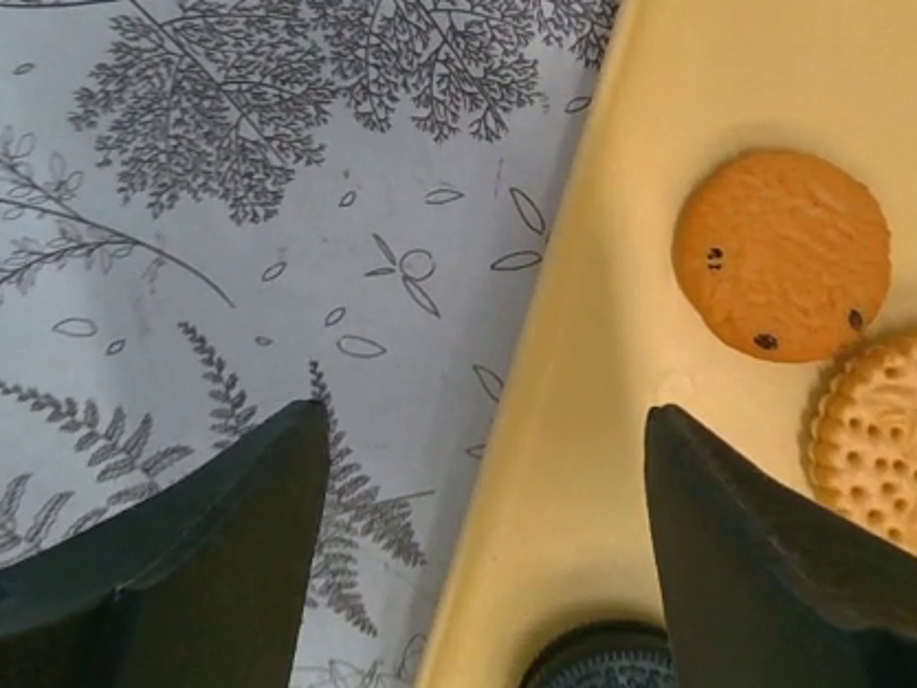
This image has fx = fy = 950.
Say someone nudges the round brown biscuit straight away from the middle of the picture. Would it slide right or left?
[a] right
[b] left
a
Suppose the round brown biscuit gets bumped leftward in the photo. Does that move it toward the centre?
[a] no
[b] yes
b
